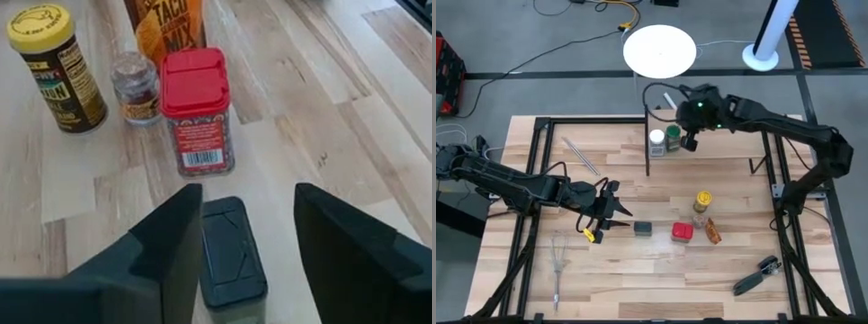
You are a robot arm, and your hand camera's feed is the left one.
**Gripper aimed at the red tin seen at (195, 113), within 2 cm? Return a boolean.**
false

**Approach-axis distance from fingertips to the red tin seen at (195, 113), please. Reply in plain English.**
Roughly 16.0 cm ahead of the tips.

**fingertips to the yellow-capped jar seen at (57, 67) under 11 cm? Return a boolean.**
false

